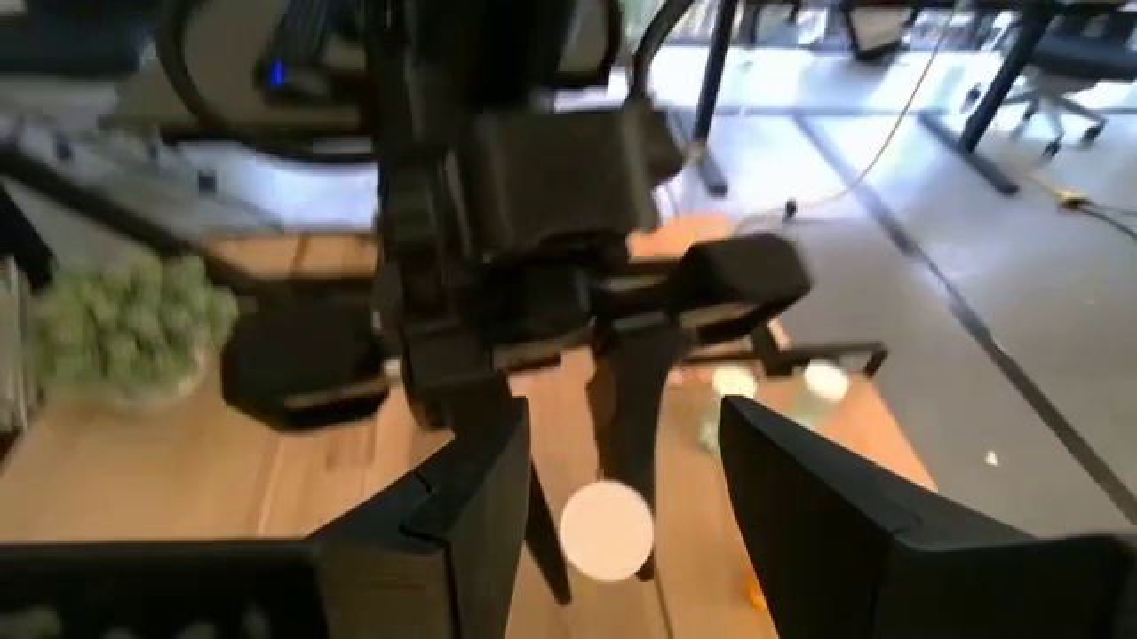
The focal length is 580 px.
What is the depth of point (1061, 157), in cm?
290.9
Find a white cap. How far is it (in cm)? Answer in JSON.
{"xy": [826, 380], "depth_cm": 35.3}
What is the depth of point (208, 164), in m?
2.370
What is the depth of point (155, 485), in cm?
49.5
